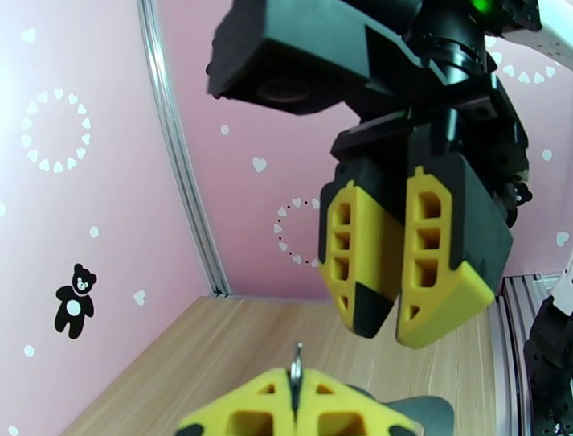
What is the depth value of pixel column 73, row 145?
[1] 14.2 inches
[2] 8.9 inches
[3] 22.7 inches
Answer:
[3] 22.7 inches
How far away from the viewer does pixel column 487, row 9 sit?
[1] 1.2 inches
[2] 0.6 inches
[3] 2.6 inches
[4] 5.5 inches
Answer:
[4] 5.5 inches
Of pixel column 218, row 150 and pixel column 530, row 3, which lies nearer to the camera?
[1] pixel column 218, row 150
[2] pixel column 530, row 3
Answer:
[2] pixel column 530, row 3
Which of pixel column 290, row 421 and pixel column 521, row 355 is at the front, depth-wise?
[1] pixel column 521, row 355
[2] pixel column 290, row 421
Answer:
[2] pixel column 290, row 421
